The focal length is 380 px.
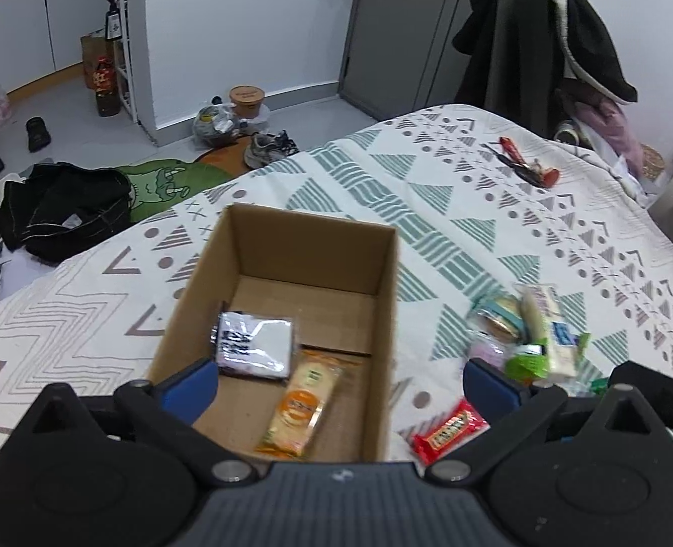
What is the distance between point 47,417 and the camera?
67 mm

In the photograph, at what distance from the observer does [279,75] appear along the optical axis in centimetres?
143.6

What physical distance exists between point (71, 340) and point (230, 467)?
348 millimetres

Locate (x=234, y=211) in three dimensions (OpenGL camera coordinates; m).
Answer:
(-0.091, 0.056, -0.324)

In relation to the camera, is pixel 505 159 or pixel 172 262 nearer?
pixel 172 262

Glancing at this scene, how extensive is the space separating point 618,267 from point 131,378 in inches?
26.53

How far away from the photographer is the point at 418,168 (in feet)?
1.817

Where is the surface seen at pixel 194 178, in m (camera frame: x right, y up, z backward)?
(-0.473, 0.316, -1.162)

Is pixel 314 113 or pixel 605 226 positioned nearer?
pixel 605 226

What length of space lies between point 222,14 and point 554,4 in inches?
42.23

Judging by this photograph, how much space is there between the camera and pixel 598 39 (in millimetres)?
582

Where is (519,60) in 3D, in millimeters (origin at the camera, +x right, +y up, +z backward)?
(424, 494, -691)

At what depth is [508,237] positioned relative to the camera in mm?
482

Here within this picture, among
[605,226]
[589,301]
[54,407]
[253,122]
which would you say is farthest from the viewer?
[253,122]

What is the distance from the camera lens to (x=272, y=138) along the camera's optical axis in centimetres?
115.4

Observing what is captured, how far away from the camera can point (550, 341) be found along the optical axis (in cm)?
32.2

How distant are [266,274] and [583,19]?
0.907 metres

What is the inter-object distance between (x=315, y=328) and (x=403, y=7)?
1.451 metres

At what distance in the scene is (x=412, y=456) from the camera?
0.286 metres

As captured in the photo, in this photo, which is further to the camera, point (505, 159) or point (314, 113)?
point (314, 113)

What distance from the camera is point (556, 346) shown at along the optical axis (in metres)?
0.318

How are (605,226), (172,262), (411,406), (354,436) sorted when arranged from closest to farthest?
(354,436), (411,406), (172,262), (605,226)

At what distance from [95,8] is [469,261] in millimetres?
2449
